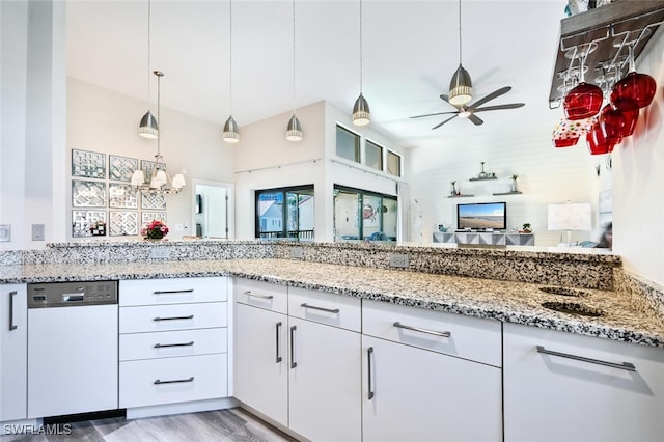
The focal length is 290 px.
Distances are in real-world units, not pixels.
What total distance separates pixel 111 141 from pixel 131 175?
54cm

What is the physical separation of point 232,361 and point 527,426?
1.53 metres

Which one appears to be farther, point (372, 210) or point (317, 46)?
point (372, 210)

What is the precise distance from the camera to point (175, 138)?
5.01 m

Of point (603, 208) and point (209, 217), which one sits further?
point (209, 217)

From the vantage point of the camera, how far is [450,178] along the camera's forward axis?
273 inches

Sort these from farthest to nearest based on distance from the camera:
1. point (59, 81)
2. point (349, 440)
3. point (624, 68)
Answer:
point (59, 81) > point (349, 440) > point (624, 68)

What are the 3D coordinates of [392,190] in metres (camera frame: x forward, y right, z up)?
(7.03, 1.48, 0.74)

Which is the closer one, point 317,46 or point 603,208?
point 317,46

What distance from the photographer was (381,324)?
120cm

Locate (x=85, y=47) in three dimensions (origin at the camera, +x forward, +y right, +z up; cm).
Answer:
(324, -276, 195)

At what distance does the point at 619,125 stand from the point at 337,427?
1613mm

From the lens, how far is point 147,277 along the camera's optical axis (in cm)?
169

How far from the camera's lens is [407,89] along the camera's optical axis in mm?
4297

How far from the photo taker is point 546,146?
583 centimetres

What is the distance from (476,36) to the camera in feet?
10.0

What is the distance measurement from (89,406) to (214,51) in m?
3.43

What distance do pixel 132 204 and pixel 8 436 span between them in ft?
11.4

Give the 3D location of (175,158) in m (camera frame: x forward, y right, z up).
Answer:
(5.01, -2.70, 1.09)

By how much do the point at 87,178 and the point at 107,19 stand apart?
221 centimetres

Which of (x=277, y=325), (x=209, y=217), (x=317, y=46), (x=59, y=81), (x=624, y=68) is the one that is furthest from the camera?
(x=209, y=217)

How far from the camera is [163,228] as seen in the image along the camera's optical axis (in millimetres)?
2527

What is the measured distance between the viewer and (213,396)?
176 centimetres
